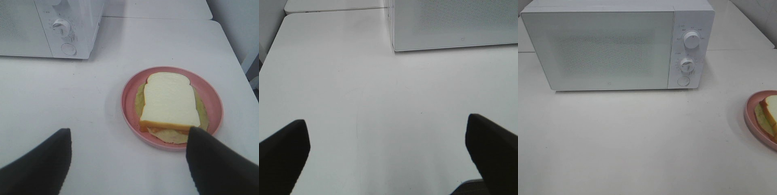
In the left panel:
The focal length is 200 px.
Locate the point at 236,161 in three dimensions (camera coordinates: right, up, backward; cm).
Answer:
(4.2, -2.8, -8.1)

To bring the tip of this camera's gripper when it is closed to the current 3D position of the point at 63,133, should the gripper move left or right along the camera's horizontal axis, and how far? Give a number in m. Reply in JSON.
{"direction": "left", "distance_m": 0.035}

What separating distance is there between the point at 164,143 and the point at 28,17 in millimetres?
392

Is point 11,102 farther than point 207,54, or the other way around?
point 207,54

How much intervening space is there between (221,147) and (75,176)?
0.31 metres

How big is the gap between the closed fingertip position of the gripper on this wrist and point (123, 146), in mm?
274

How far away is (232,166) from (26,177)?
7.5 cm

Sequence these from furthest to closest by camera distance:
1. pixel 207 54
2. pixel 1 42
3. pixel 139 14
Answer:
pixel 139 14 → pixel 207 54 → pixel 1 42

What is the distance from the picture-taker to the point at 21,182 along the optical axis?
67 millimetres

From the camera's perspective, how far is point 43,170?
83 millimetres

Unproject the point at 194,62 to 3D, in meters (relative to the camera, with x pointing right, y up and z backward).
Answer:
(0.174, 0.073, -0.546)

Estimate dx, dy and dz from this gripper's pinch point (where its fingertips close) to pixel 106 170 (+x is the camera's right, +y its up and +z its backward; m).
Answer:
(-0.040, -0.109, -0.233)

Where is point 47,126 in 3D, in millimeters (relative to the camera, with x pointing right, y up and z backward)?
(-164, -74, -411)

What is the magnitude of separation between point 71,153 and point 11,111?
1.244 ft

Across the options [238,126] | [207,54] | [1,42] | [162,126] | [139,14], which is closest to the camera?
[162,126]

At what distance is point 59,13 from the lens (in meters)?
0.43

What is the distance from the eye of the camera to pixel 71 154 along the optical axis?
122mm

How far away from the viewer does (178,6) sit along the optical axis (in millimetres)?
754

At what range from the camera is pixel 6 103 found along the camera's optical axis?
17.70 inches

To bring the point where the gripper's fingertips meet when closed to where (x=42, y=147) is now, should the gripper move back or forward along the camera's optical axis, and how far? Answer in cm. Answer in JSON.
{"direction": "back", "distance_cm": 2.9}

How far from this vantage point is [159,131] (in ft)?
1.26

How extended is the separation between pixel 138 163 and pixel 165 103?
0.12 metres

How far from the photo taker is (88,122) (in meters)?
0.42

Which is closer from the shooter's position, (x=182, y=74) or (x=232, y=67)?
(x=182, y=74)

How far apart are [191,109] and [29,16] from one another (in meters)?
0.39

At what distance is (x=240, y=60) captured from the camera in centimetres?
58.9
